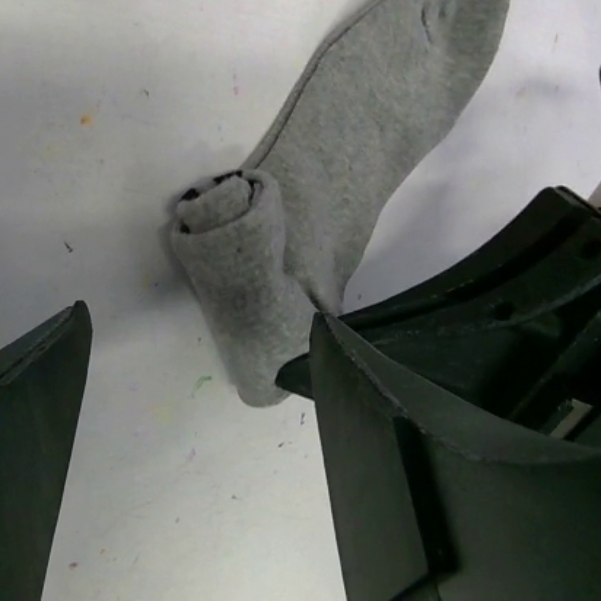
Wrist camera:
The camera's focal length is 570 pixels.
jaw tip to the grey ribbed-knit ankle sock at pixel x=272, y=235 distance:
5.6 cm
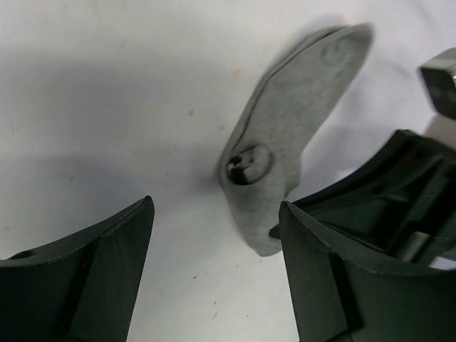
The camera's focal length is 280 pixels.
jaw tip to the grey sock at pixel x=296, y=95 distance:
11.8 cm
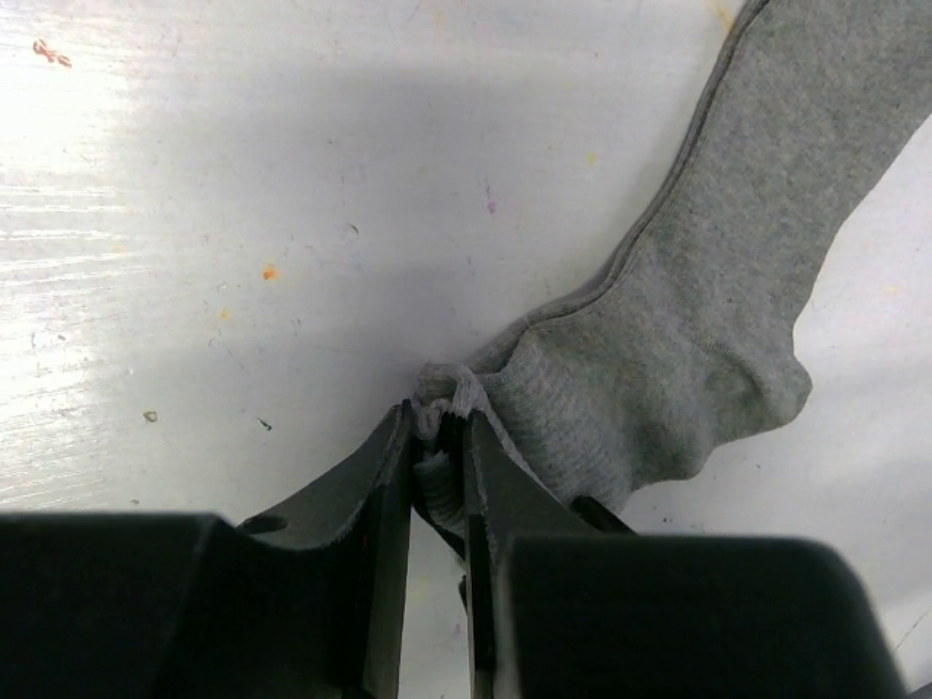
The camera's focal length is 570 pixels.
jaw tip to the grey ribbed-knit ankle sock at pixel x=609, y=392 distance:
5.9 cm
